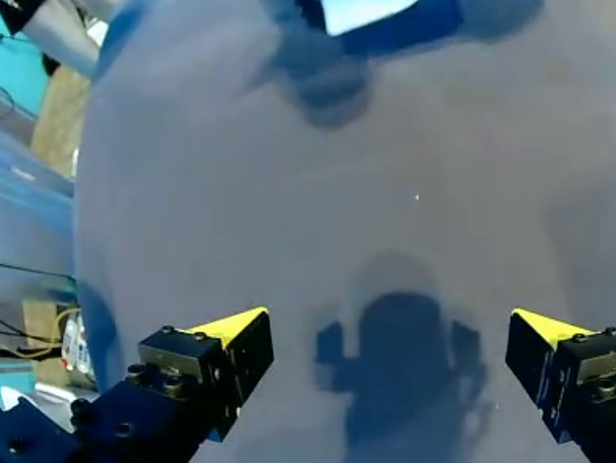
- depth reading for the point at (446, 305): 236 mm.
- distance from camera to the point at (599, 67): 218 mm.
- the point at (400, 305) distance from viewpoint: 245 mm.
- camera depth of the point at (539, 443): 193 mm.
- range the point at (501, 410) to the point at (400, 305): 126 mm.
